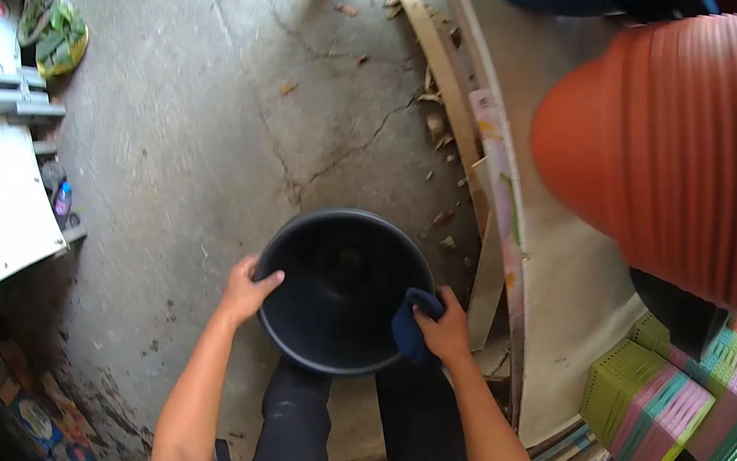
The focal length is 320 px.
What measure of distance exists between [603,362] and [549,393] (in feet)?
0.595

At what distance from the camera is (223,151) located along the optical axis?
0.775 m

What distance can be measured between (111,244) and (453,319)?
101.0 cm

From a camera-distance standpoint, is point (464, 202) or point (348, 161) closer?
point (348, 161)

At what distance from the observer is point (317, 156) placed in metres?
0.823

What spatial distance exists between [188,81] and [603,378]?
4.483 feet

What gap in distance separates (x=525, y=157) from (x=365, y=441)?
1.235 meters

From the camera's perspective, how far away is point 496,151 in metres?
0.449

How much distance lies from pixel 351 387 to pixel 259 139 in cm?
86.6

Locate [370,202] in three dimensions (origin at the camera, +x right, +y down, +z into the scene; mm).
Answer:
(5, -76, 861)

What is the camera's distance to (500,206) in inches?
19.13

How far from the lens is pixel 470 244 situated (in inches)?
38.37

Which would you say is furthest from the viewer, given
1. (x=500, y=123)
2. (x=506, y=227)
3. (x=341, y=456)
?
(x=341, y=456)

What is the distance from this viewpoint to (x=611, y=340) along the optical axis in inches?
24.14

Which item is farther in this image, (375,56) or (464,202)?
(464,202)

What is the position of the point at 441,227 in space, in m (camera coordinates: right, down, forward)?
(0.223, -0.009, 0.950)

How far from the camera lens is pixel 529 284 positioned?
487 millimetres

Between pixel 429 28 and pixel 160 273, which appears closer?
pixel 429 28

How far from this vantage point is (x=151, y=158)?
29.04 inches

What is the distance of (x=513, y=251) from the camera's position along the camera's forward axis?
1.610ft

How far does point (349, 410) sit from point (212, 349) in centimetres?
83.4

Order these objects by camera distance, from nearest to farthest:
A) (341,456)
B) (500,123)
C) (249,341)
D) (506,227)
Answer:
(500,123), (506,227), (249,341), (341,456)

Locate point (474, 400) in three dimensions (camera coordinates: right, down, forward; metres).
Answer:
(0.150, 0.237, 0.375)
